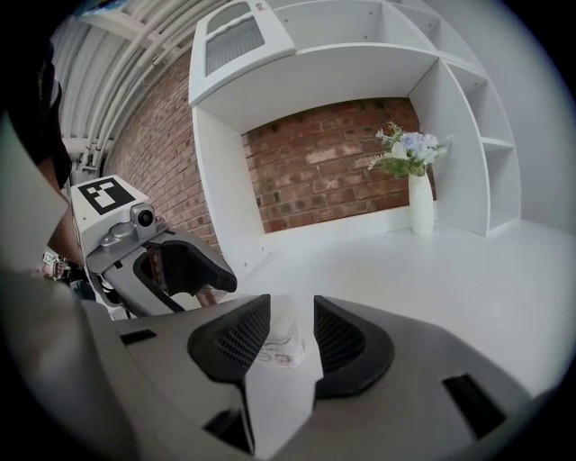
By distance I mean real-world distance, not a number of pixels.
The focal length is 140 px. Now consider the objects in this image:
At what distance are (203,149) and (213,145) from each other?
0.052 meters

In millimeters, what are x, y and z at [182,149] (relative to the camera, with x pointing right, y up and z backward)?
(-664, 491, -639)

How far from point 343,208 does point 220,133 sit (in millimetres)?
526

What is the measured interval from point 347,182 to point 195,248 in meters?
0.546

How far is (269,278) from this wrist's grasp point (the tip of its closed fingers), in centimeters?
25.8

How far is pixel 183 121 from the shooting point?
59.5 centimetres

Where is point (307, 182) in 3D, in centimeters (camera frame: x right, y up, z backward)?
(7.2, 19.5, -54.2)

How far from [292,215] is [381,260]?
0.391 meters

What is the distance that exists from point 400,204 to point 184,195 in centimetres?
113.7

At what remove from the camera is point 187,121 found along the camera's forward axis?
1.930ft

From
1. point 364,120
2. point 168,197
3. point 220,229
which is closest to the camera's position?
point 220,229

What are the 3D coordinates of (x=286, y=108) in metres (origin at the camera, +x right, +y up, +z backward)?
(-0.012, 0.430, -0.389)

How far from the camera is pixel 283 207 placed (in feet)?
1.929

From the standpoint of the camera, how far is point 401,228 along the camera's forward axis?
0.418 m

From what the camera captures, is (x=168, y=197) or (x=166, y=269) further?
(x=168, y=197)

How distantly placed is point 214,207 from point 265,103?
0.369 m

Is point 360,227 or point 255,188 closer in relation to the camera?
point 360,227

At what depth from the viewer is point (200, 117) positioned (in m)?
0.271

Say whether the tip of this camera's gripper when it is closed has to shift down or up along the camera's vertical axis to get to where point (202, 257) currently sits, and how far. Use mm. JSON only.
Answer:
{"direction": "up", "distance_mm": 22}

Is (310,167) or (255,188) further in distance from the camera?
(255,188)

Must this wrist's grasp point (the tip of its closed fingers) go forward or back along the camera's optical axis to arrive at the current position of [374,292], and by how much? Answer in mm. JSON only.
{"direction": "forward", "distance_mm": 97}

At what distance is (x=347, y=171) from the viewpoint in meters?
0.497

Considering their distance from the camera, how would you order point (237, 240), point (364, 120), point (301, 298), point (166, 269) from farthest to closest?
point (364, 120)
point (237, 240)
point (301, 298)
point (166, 269)

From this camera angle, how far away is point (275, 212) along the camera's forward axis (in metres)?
0.602

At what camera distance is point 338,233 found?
0.481 meters

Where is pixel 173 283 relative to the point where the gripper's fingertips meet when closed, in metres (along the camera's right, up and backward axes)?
(-0.144, -0.017, -0.031)

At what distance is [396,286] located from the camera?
194mm
